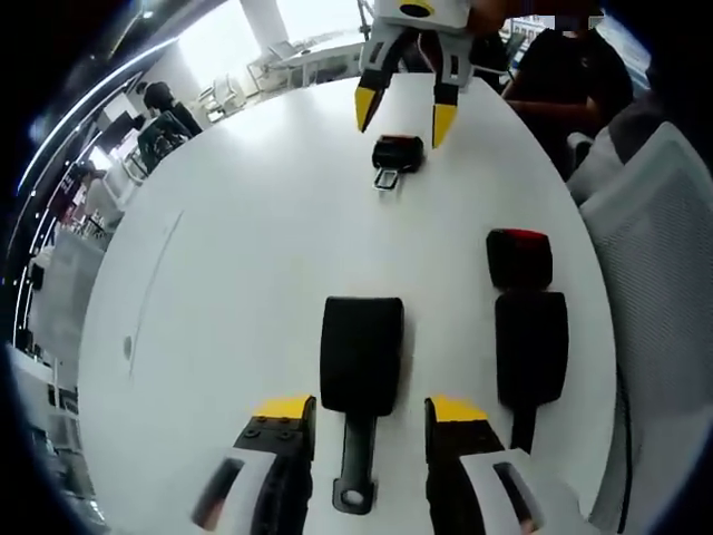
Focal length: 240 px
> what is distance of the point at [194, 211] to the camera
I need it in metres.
0.280 metres.
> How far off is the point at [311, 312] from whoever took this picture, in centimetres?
18.3 centimetres.
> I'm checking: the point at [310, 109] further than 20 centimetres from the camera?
Yes.
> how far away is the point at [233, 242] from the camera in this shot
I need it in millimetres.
231 millimetres.
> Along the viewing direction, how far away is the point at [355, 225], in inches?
8.2 inches.
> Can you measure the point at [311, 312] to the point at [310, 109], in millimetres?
390 millimetres.
